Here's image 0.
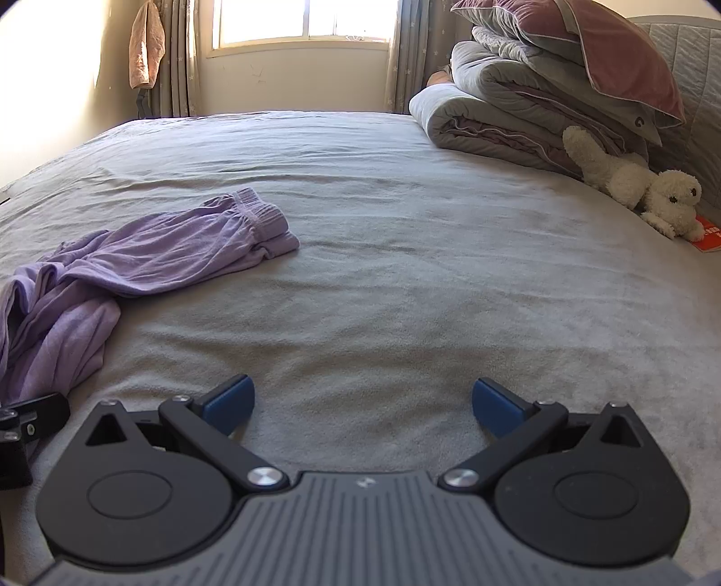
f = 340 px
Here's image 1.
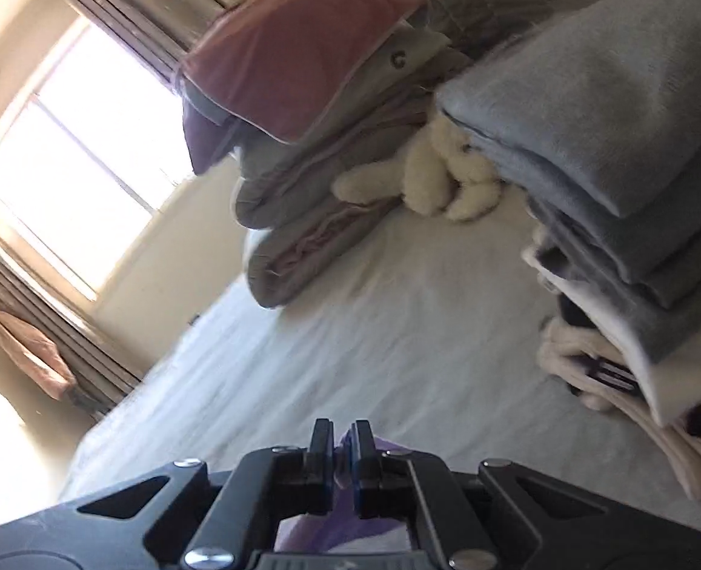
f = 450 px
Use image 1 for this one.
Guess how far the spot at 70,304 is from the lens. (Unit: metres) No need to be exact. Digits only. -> 2.53
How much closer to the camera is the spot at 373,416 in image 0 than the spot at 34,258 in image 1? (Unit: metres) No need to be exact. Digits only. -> 2.27
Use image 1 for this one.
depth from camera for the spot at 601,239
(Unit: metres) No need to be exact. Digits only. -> 0.14
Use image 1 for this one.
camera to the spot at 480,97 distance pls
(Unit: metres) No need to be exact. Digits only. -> 0.20
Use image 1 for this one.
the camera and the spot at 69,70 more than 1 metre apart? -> Yes.
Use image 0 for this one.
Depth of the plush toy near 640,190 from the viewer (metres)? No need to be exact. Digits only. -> 0.42
